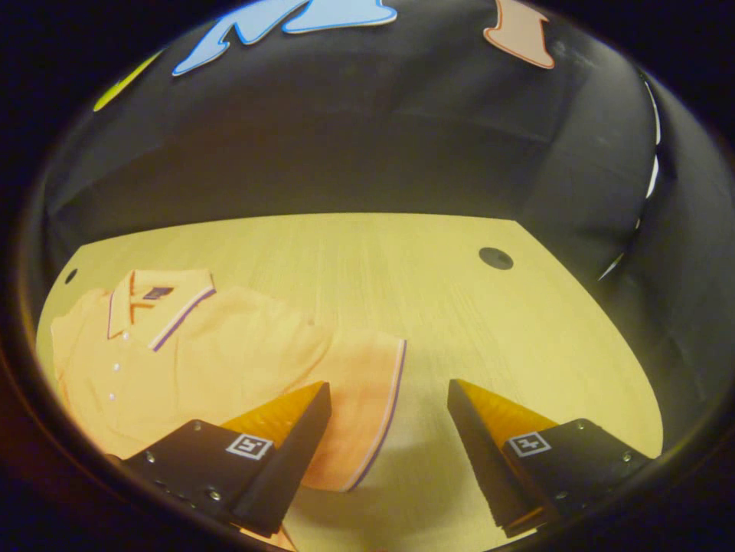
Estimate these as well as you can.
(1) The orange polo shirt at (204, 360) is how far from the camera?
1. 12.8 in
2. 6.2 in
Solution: 2.
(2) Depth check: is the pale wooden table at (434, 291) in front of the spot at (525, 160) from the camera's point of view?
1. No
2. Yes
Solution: 2.
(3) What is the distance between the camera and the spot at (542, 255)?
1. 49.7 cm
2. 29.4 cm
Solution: 2.
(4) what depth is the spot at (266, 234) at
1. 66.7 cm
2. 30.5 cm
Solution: 2.
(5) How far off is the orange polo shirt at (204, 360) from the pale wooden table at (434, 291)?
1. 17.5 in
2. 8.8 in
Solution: 2.
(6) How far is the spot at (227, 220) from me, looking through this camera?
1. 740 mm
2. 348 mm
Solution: 2.
